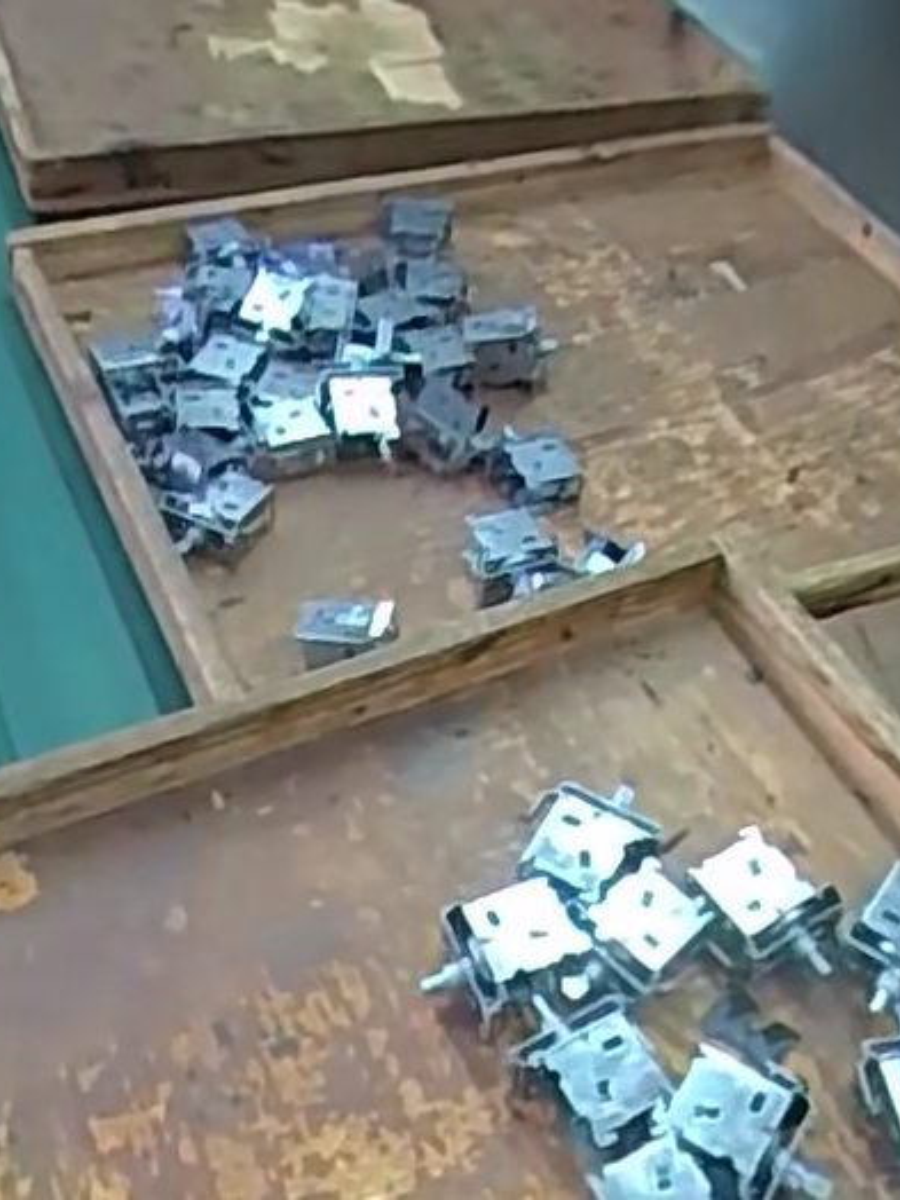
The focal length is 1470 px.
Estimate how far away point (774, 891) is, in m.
0.483
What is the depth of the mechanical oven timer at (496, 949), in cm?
48.2
